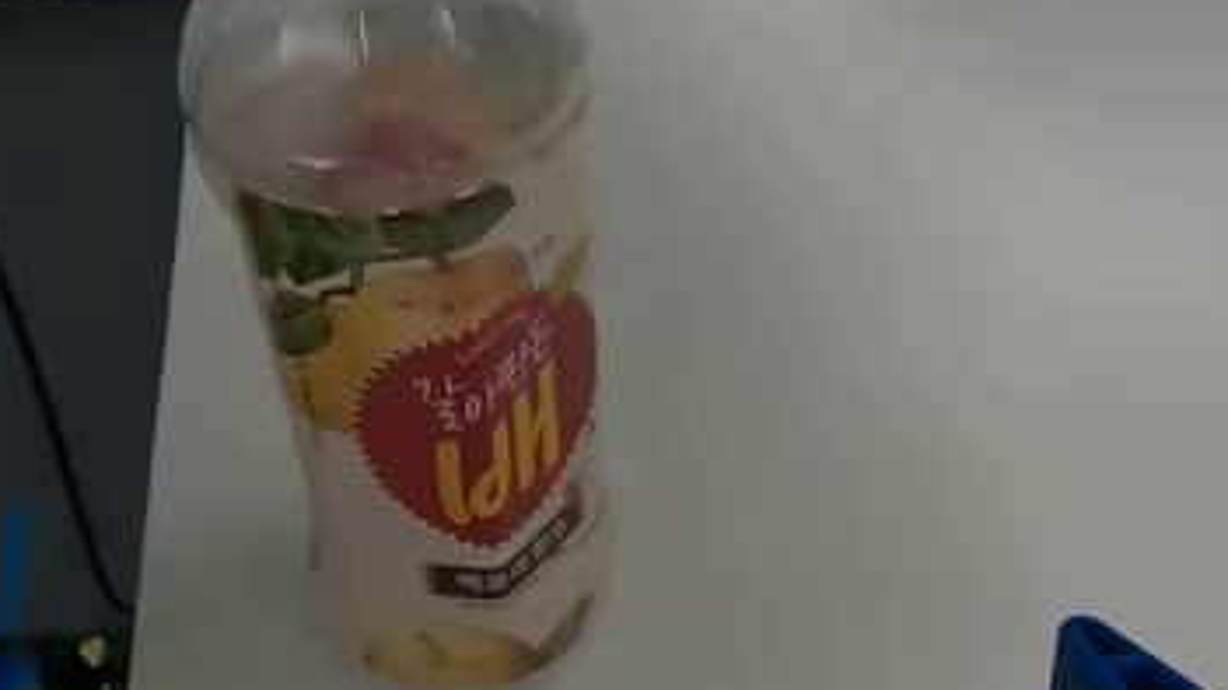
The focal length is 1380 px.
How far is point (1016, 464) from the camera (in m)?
0.345
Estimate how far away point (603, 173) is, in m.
0.440
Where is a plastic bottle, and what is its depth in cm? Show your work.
Location: (411, 267)
Edge pixels: (204, 172), (585, 156)
Size in the image = sqrt((585 - 204)^2 + (172 - 156)^2) = 381 px
True size: about 6.2 cm
Depth = focal length * true size / size in the image = 1380 * 6.2 / 381 = 22.5 cm
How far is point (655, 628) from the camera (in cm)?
31.1
